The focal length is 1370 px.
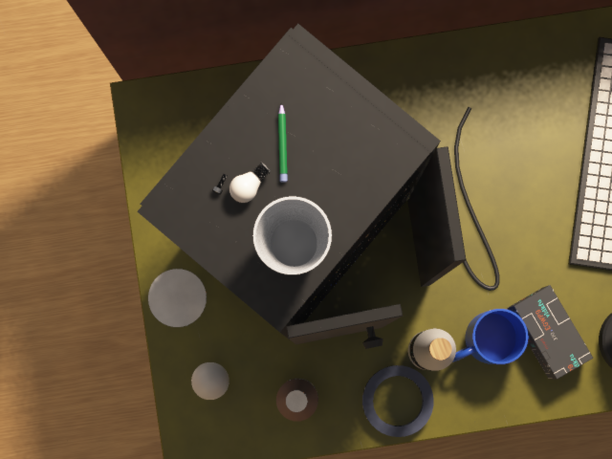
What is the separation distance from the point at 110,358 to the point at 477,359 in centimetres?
95.7

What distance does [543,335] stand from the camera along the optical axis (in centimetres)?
201.9

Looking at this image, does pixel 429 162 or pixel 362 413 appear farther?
pixel 362 413

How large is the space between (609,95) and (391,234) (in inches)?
15.78

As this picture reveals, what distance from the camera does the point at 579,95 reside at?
2.13 metres

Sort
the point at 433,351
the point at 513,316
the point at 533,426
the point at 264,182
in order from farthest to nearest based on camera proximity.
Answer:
the point at 533,426, the point at 513,316, the point at 433,351, the point at 264,182

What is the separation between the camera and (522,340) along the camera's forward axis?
202.0 centimetres

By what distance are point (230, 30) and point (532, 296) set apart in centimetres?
63.7

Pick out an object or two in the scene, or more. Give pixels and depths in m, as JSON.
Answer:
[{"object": "ball", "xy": [209, 381], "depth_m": 2.036}, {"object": "pen", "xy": [282, 144], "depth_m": 1.586}]

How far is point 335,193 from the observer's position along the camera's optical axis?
1588 mm

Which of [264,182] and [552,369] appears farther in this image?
[552,369]

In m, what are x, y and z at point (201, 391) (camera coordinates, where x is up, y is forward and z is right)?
(-0.242, 2.042, -0.156)

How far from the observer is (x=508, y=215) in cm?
211.3

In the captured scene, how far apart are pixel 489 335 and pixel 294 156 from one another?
62.9 cm

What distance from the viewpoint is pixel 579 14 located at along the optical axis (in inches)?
84.35

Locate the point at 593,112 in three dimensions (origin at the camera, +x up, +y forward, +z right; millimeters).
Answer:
(181, 2113, 444)

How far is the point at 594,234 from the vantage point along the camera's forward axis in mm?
2092

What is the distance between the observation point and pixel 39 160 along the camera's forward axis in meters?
2.81
